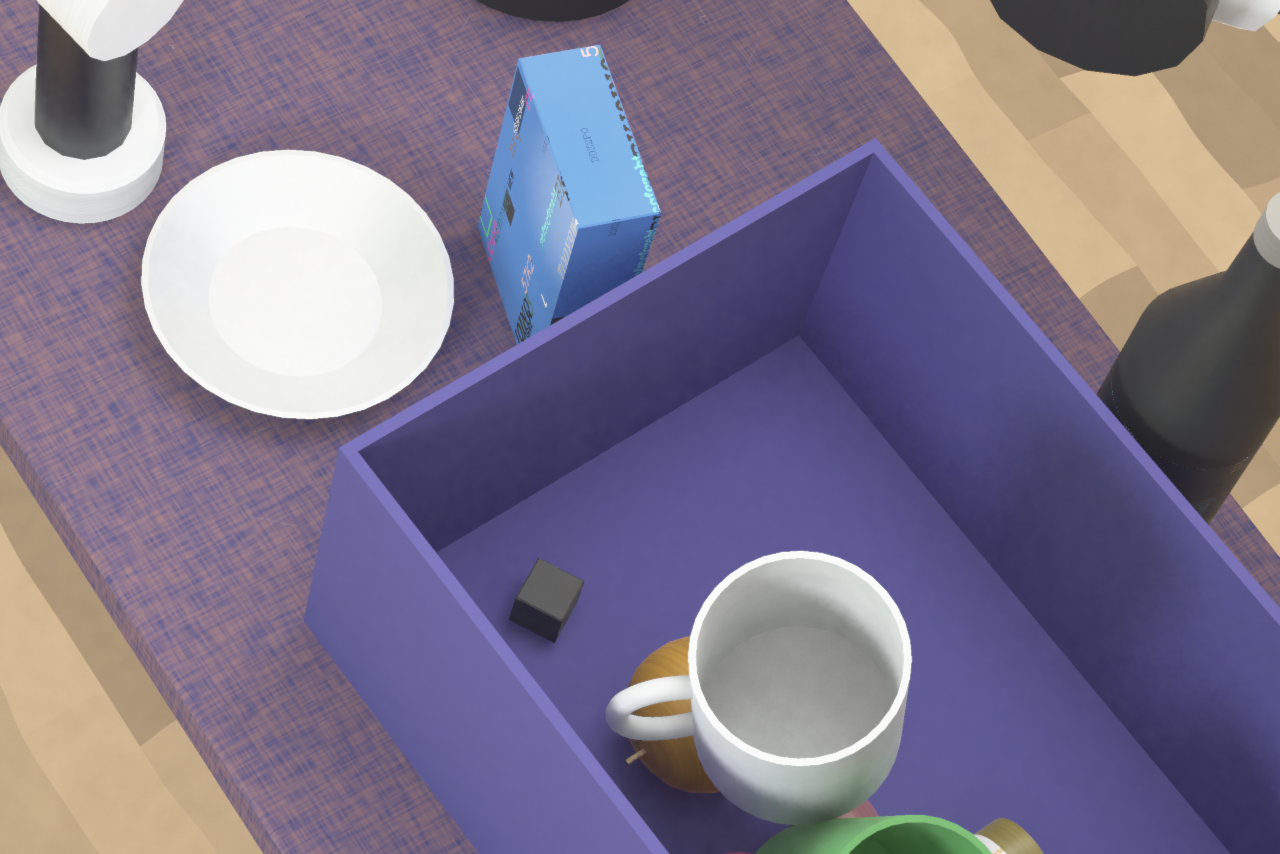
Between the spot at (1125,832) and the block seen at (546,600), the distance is 1.0 ft.
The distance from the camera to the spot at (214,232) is 5.8 ft.
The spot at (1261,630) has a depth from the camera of 5.2 ft.
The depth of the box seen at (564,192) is 5.4 ft.
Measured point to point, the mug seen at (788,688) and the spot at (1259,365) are 0.8 ft apart.
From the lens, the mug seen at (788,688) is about 5.3 ft away.
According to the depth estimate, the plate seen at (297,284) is 5.8 ft from the camera.
